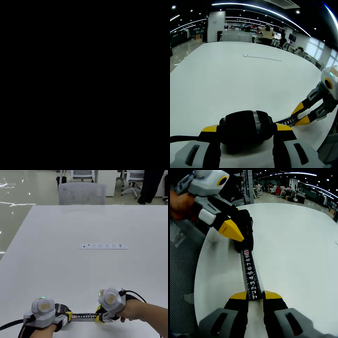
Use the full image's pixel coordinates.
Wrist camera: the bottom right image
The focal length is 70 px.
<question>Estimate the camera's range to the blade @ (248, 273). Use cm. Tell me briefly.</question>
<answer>Around 13.7 cm.</answer>
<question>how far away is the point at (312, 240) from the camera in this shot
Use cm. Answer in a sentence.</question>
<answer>The point at (312, 240) sits about 19.4 cm away.</answer>
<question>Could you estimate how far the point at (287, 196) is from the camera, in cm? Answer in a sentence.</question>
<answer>The camera is 301.5 cm from the point at (287, 196).</answer>
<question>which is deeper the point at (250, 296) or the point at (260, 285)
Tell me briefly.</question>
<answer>The point at (260, 285).</answer>
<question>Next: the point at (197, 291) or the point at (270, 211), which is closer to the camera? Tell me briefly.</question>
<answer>Should be the point at (197, 291).</answer>
